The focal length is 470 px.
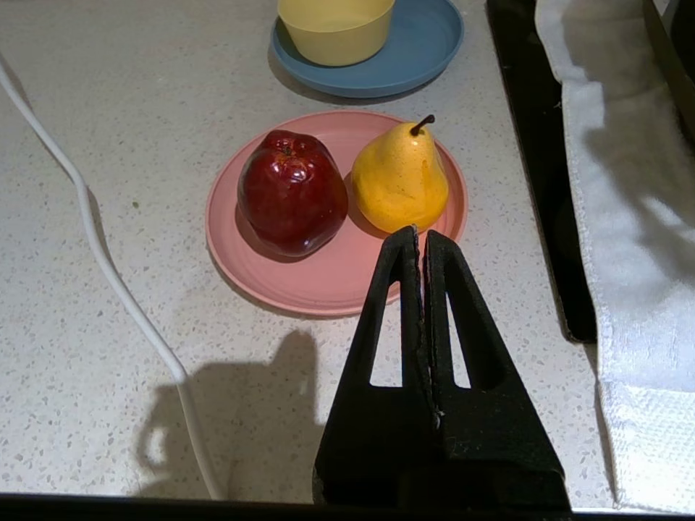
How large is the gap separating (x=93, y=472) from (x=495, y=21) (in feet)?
1.806

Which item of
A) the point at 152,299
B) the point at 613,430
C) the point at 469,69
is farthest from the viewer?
the point at 469,69

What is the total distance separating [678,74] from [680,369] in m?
0.218

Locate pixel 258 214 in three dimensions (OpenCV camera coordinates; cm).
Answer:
(-5.5, -2.8, 29.5)

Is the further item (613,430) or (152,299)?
(152,299)

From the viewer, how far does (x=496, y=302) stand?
1.058 feet

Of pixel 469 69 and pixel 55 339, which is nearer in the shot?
pixel 55 339

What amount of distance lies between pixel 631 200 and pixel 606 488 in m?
0.219

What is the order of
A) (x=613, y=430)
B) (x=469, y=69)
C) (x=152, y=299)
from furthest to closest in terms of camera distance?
(x=469, y=69)
(x=152, y=299)
(x=613, y=430)

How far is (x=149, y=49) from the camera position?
0.503m

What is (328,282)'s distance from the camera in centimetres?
32.7

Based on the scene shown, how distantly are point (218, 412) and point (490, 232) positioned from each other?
0.757ft

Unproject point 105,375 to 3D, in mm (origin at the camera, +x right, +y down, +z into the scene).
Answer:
(-153, 73, 302)

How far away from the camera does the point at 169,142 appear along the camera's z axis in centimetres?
42.1

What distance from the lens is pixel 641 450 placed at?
25.6cm

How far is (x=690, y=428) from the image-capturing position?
0.852ft

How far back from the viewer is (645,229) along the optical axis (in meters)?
0.341

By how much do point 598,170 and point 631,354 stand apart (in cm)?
16.4

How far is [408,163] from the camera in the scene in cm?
29.3

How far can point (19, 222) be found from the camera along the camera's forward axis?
375mm

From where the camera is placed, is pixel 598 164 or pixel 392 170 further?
pixel 598 164

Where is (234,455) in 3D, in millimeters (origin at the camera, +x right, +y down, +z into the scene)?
(-65, 113, 272)

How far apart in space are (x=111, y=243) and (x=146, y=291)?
0.057 metres
